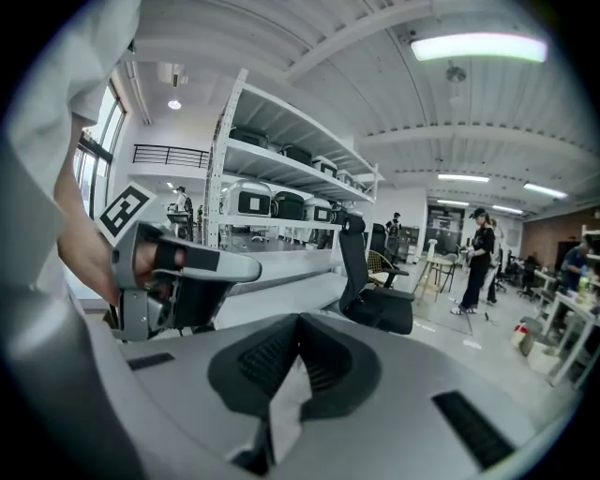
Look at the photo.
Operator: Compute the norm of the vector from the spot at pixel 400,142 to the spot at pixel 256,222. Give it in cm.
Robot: 331.0 cm
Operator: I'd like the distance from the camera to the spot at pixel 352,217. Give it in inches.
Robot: 41.4 in
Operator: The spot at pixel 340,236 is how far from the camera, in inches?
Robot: 37.8 in
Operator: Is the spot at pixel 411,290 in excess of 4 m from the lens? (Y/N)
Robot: N
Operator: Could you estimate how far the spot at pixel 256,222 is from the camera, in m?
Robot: 0.826 m
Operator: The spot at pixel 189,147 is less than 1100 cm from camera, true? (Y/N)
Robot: Y
